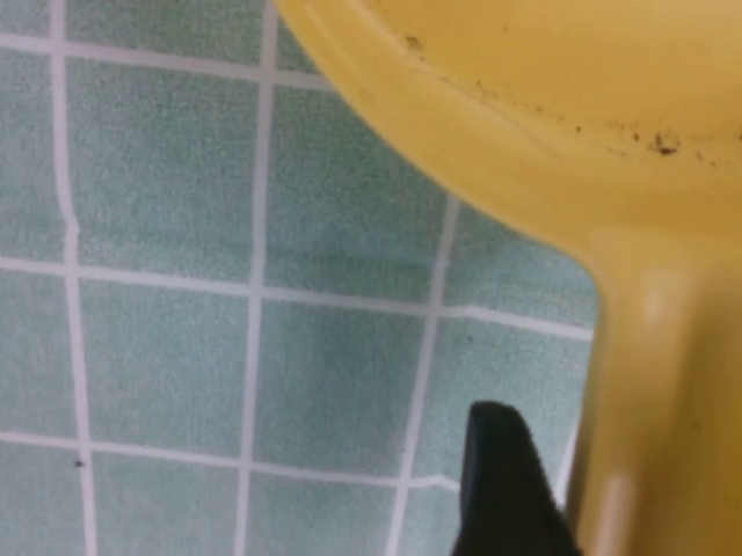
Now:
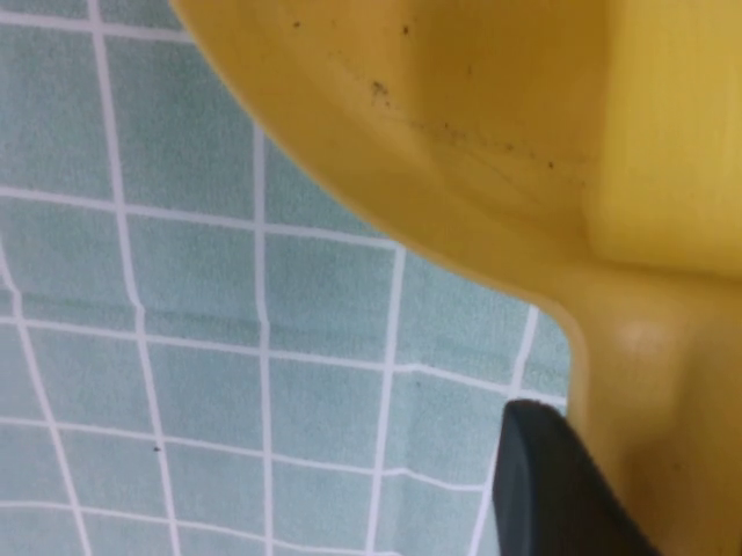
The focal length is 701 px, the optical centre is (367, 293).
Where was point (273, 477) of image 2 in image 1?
[250, 501]
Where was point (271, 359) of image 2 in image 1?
[266, 302]
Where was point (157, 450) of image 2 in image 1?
[79, 464]
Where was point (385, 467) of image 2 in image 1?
[414, 474]
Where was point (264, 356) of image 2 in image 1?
[256, 297]
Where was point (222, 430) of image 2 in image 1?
[181, 425]
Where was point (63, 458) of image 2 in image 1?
out of view
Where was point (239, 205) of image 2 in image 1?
[239, 40]
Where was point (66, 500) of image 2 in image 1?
out of view
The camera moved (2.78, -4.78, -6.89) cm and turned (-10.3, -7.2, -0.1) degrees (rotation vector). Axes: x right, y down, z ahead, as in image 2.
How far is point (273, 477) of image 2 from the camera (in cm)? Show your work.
In image 1: (250, 501)
Lens distortion: small
Without the rotation = (250, 501) rotated by (10.3, 7.2, 0.1) degrees = (342, 367)
Parallax in y = 367 − 477 = -110 px
Pixels from centre = 367 − 293 = 74 px
Depth = (focal length × move down − pixels from centre × move ahead) ÷ parallax = (701 × (-4.78) − 74 × (-6.89)) ÷ (-110) = (-3350.78 − (-509.86)) ÷ (-110) = -2840.92 ÷ (-110) = 25.8 cm
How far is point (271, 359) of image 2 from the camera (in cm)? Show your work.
In image 1: (266, 302)
Lens distortion: small
Without the rotation = (266, 302) rotated by (10.3, 7.2, 0.1) degrees = (354, 175)
Parallax in y = 175 − 359 = -184 px
Pixels from centre = 175 − 293 = -118 px
Depth = (focal length × move down − pixels from centre × move ahead) ÷ parallax = (701 × (-4.78) − (-118) × (-6.89)) ÷ (-184) = (-3350.78 − 813.02) ÷ (-184) = -4163.8 ÷ (-184) = 22.6 cm
